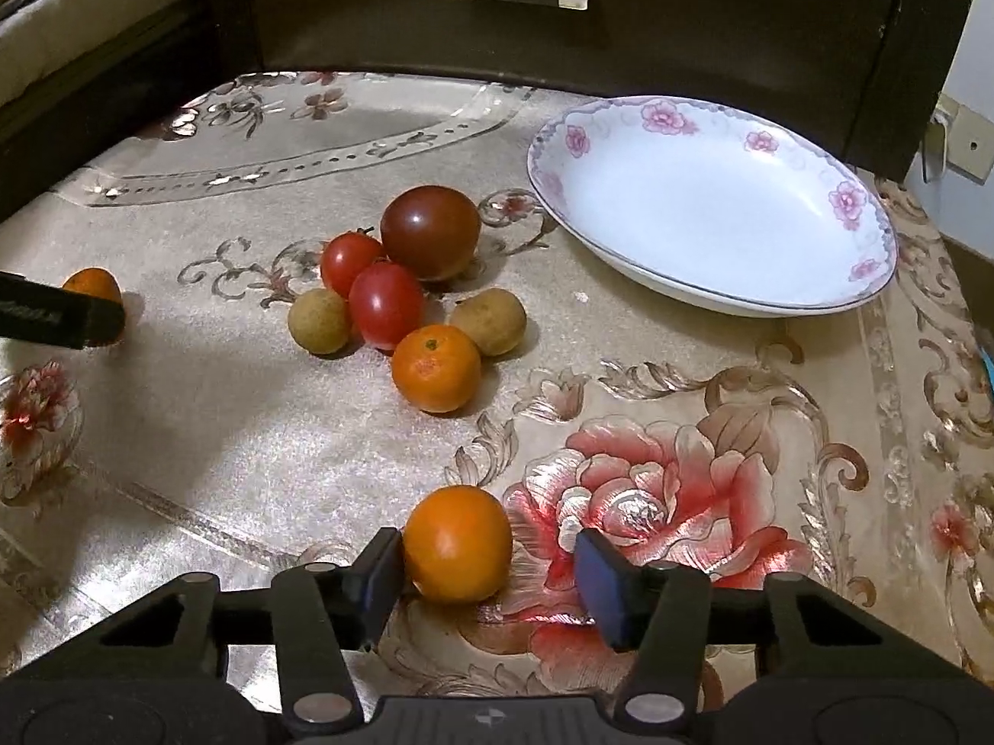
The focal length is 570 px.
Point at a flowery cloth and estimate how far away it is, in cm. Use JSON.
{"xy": [47, 485], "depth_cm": 17.7}
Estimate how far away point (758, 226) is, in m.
0.255
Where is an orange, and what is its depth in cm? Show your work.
Pixel: (458, 533)
Edges: (453, 485), (462, 602)
Size in the image = √((462 - 453)² + (602 - 485)²) = 117 px
Actual size ≈ 3.2 cm
Distance from the camera = focal length × actual size / size in the image = 570 × 3.2 / 117 = 15.6 cm
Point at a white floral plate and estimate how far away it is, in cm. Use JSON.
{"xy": [712, 206], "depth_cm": 26.3}
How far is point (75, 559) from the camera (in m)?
0.160
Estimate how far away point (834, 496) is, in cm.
17.4
